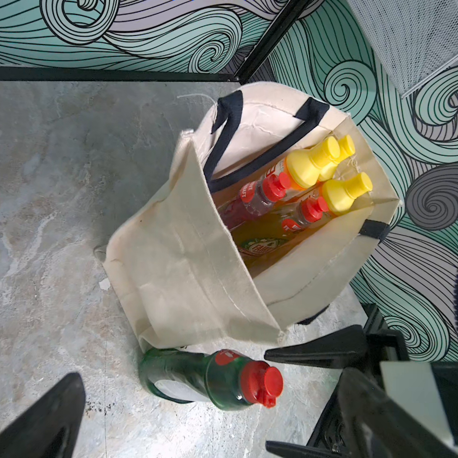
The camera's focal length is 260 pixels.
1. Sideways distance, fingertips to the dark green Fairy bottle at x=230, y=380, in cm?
right 1.6 cm
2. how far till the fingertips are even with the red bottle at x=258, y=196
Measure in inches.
9.7 in
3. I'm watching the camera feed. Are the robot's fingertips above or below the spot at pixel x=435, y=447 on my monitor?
above
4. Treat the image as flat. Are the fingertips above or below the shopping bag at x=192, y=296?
below
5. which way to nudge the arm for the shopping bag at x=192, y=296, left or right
left
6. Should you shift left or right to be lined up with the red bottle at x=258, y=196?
right
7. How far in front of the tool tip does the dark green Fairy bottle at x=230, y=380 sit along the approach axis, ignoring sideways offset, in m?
0.081 m
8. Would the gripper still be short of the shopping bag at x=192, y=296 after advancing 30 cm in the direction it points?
no
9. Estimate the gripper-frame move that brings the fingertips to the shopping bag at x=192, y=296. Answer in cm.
left 1.7 cm, down 6.1 cm, forward 11.7 cm
